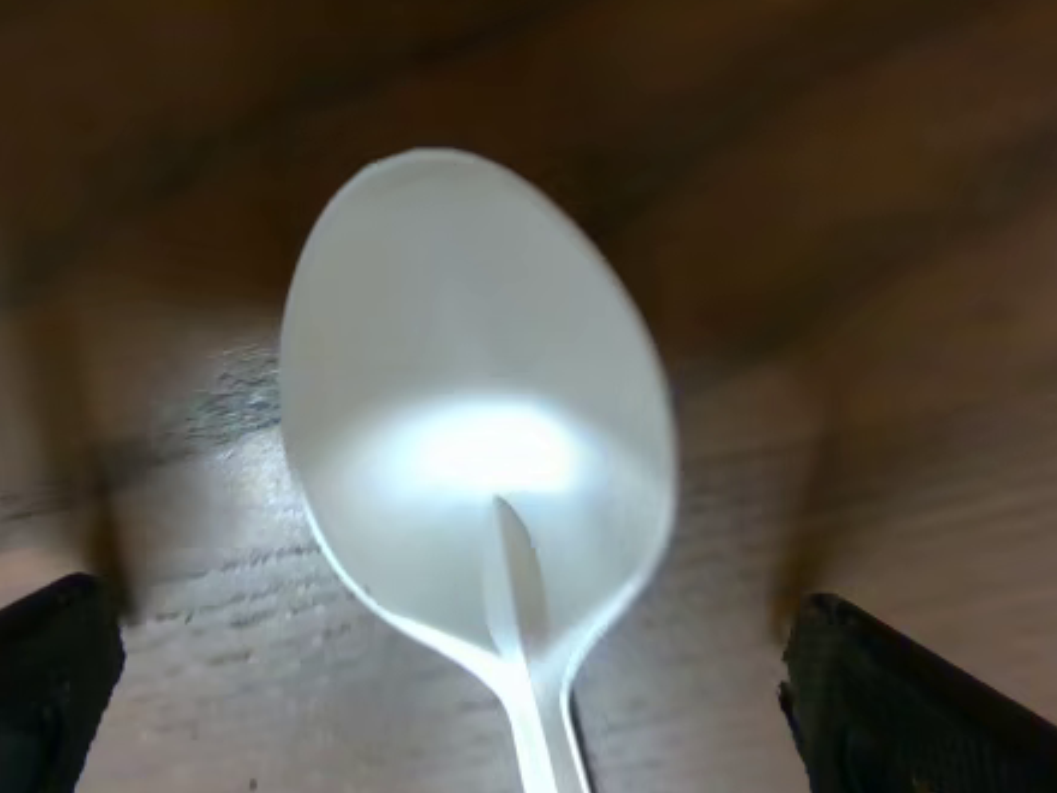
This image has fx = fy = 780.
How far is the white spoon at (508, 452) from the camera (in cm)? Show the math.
Physical size ≈ 4.4 cm
Endpoints: (352, 587), (647, 333)
Size in the image = sqrt((647 - 352)^2 + (587 - 333)^2) = 389 px
Depth = focal length * physical size / size in the image = 780 * 4.4 / 389 = 8.8 cm
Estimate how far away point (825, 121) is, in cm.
7.3
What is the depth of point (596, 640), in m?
0.101
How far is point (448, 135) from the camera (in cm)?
7.3
